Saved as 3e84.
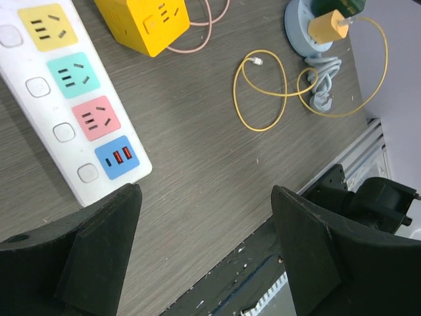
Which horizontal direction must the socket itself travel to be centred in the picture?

right

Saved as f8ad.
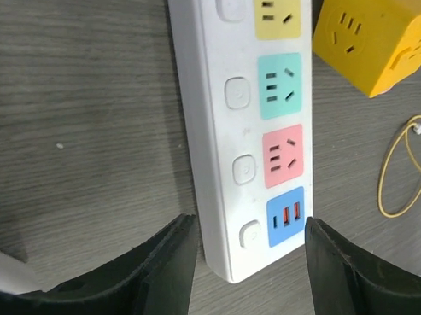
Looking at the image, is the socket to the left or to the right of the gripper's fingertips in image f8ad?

right

